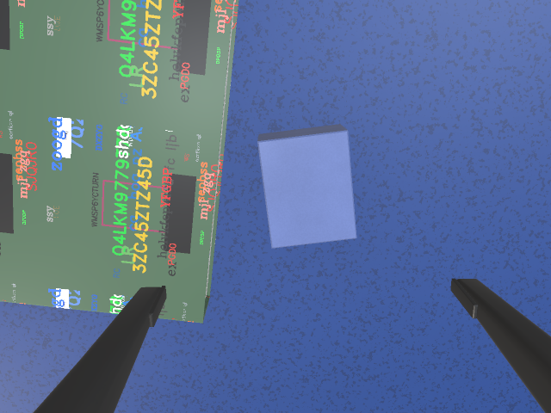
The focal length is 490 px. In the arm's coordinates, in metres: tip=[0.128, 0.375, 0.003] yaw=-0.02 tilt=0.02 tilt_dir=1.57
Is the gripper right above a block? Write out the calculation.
Block: pixel (307, 185)
Going straight down, the gripper lands at: (294, 203)
Gap right in the picture ≈ 0.007 m
Gap up in the picture ≈ 0.010 m
Picture right, in the arm's axes = (cos(yaw), sin(yaw)) = (cos(-0.02), sin(-0.02)) = (1.000, -0.020)
Picture up, in the arm's axes = (-sin(yaw), cos(yaw)) = (0.020, 1.000)
Move = gap right × picture right + gap up × picture up = 0.007 × (1.000, -0.020) + 0.010 × (0.020, 1.000) = (0.007, 0.010) m
Target = tip + move = (0.128, 0.375) + (0.007, 0.010) = (0.135, 0.385) m
Length of the move = √(0.007² + 0.010²) = 0.012 m
Lined up (within 0.02 m)? 0.012 < 0.02, so yes
